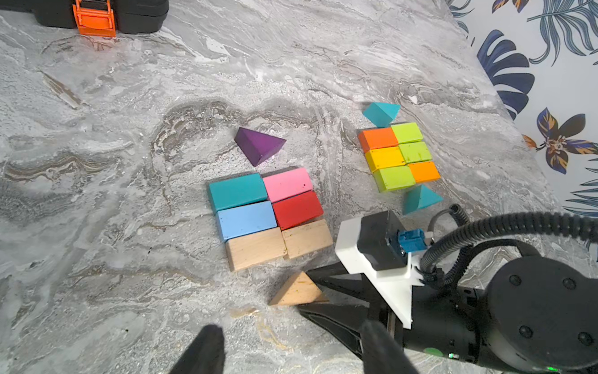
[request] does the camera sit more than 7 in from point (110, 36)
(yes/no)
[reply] yes
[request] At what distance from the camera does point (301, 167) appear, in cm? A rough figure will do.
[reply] 39 cm
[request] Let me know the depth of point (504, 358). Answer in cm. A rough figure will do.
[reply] 22 cm
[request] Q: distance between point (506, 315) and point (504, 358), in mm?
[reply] 33 mm
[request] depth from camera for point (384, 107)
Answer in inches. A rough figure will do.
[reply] 18 in
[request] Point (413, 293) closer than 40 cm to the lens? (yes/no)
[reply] yes
